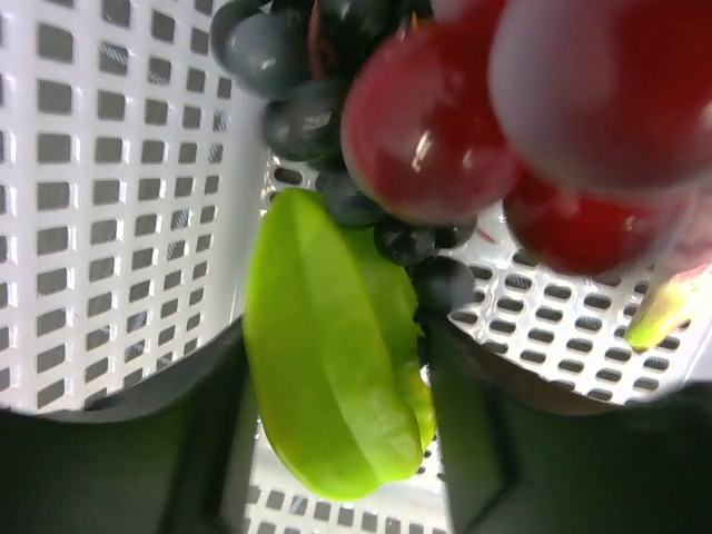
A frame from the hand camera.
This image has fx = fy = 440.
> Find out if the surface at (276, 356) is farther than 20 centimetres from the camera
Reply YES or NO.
NO
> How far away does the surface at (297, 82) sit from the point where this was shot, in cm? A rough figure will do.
11 centimetres, roughly.
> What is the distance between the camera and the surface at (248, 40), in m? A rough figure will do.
0.10 metres or so.
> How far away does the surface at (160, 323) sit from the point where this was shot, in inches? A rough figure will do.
Around 6 inches.
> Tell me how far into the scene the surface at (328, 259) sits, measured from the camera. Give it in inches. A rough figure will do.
Somewhere near 4 inches.
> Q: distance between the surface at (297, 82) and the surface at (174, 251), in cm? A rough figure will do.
Just about 7 centimetres.
